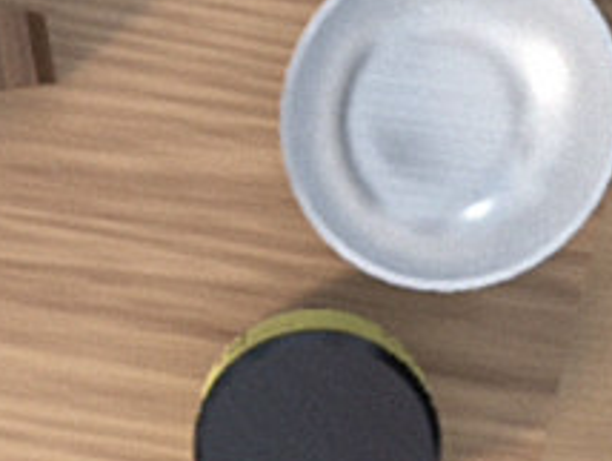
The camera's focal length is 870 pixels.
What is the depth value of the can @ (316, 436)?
roughly 11.3 in
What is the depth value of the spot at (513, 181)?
roughly 11.8 in
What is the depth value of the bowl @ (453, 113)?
roughly 11.8 in
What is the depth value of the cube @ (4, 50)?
roughly 10.9 in
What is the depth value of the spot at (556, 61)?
roughly 11.4 in
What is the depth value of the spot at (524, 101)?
roughly 11.8 in
